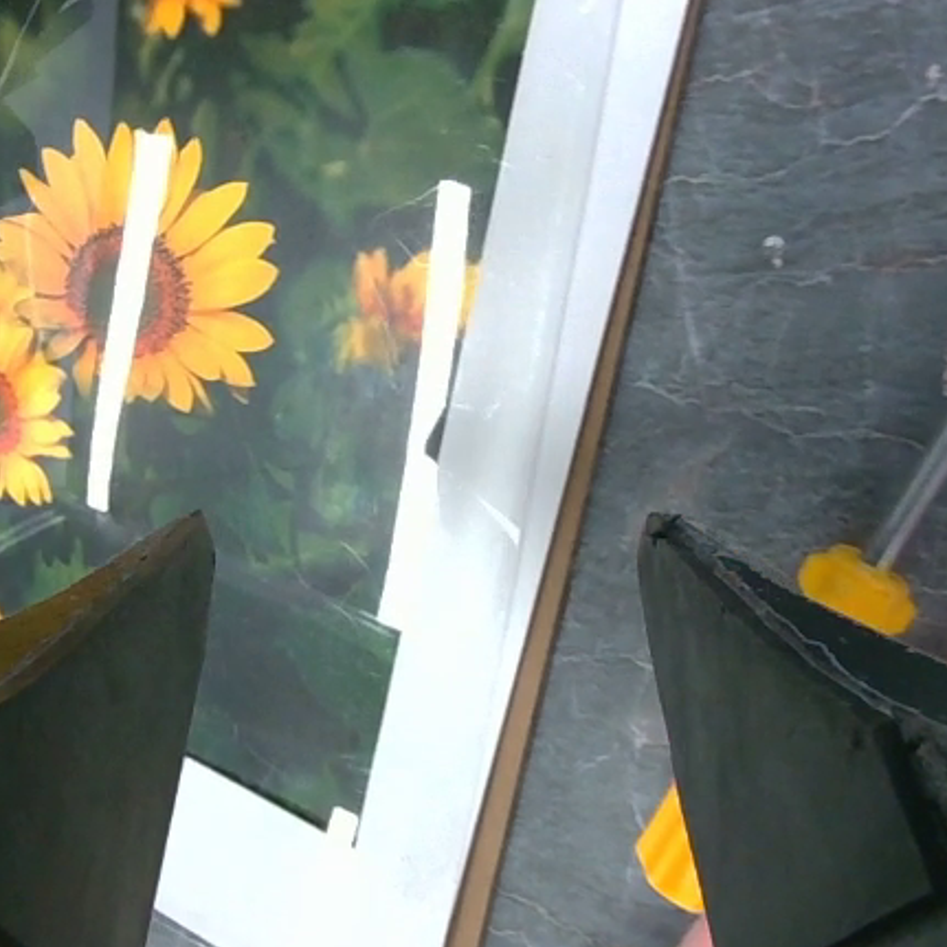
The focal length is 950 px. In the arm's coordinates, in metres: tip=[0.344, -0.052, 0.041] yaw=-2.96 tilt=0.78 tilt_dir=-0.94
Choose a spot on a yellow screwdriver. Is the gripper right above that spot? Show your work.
Yellow screwdriver: at (849, 581)
Where the gripper would land: (491, 489)
Offset right in the picture ≈ 0.062 m
Offset up in the picture ≈ -0.004 m
Picture right, in the arm's axes = (cos(yaw), sin(yaw)) = (cos(-2.96), sin(-2.96)) = (-0.984, -0.181)
Picture up, in the arm's axes = (-sin(yaw), cos(yaw)) = (0.181, -0.984)
Move = offset right * picture right + offset up * picture up = 0.062 * (-0.984, -0.181) + (-0.004) * (0.181, -0.984) = (-0.062, -0.007) m
Goal = tip + move = (0.344, -0.052) + (-0.062, -0.007) = (0.282, -0.059) m
Distance to move = sqrt((-0.062)^2 + (-0.007)^2) = 0.062 m
Lined up (within 0.02 m)? 0.062 >= 0.02, so no
